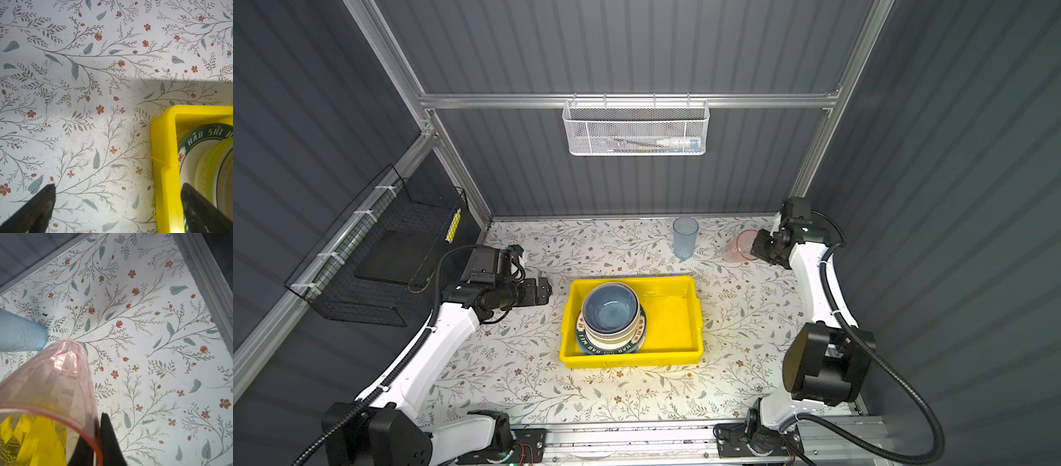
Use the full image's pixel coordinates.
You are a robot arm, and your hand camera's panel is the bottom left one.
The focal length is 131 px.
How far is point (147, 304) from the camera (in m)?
0.277
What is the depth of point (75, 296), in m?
0.328
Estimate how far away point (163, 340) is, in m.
0.263
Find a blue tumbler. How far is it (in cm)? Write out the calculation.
Location: (5, 331)
Edges: (4, 310), (6, 352)
Apparent span = √((6 − 4)² + (352 − 310)²) = 42 px
Actual span ≈ 7.3 cm
Distance = focal length × actual span ÷ apparent span = 131 × 7.3 ÷ 42 = 22.8 cm
